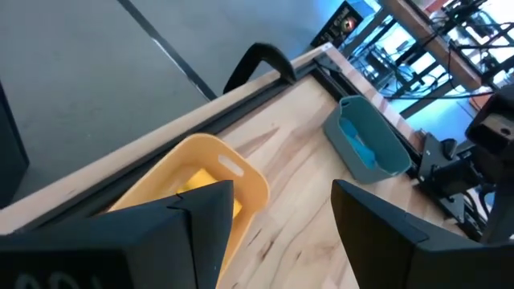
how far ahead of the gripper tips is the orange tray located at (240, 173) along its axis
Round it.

16cm

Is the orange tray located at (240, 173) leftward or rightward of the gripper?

left

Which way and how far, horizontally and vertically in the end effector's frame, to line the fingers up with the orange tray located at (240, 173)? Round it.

left: 3cm, down: 7cm

